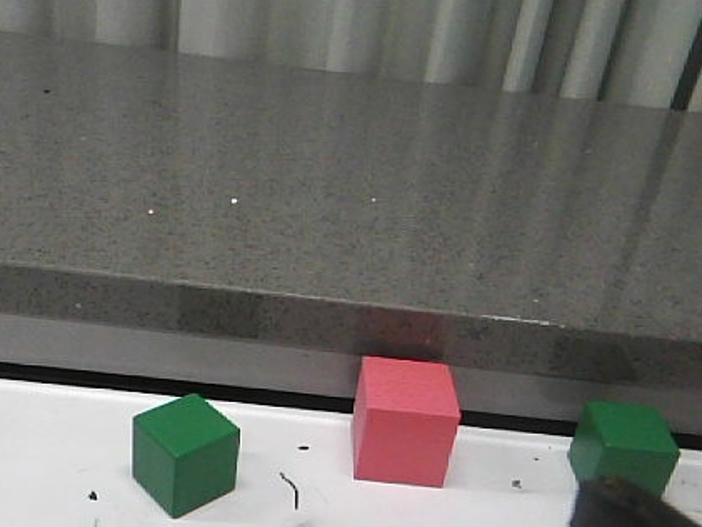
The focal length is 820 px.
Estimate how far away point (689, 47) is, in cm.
106.1
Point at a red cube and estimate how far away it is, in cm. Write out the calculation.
Location: (406, 419)
Endpoints: (400, 483), (412, 360)
Apparent size = √((412 − 400)² + (483 − 360)²) = 124 px
Actual size ≈ 8.2 cm
Depth = focal length × actual size ÷ apparent size = 820 × 8.2 ÷ 124 = 54.2 cm
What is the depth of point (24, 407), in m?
0.569
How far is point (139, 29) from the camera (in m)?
1.100
